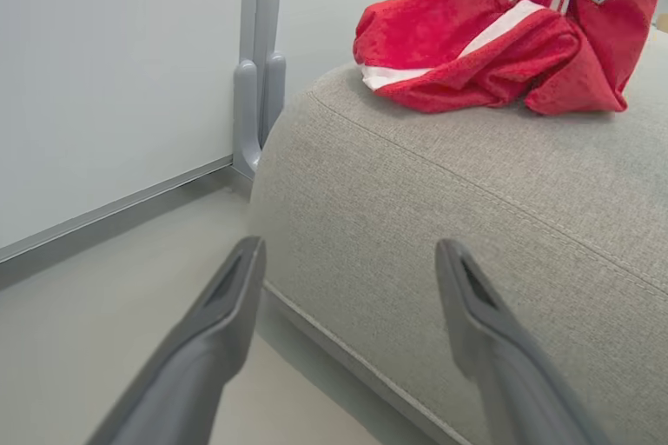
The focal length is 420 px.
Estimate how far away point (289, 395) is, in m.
0.498
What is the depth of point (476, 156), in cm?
32.7
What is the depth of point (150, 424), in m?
0.060
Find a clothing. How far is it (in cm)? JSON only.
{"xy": [462, 45], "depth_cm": 35.2}
